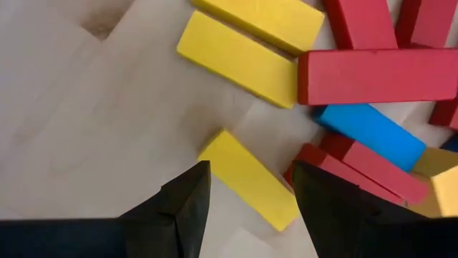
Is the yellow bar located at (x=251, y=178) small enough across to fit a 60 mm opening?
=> yes
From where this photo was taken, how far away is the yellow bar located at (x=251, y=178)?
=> 143 mm
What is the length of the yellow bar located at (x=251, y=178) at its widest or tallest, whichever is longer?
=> 74 mm
